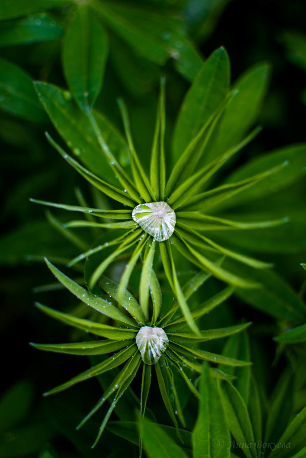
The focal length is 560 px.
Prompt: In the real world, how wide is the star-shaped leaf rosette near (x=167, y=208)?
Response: 5.2 cm

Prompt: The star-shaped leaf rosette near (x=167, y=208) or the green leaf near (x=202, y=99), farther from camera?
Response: the green leaf

